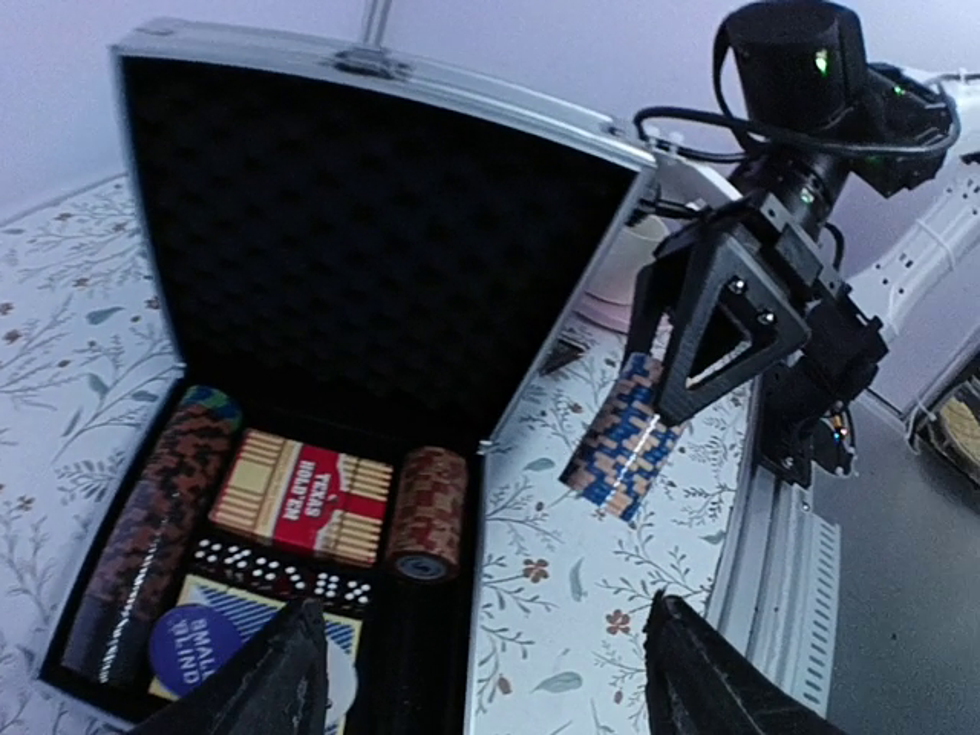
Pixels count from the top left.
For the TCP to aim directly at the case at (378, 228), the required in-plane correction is 5cm left and 5cm up.
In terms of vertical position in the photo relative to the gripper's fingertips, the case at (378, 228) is further up.
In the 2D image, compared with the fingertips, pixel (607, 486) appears higher.
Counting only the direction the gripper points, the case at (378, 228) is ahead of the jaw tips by 15cm.
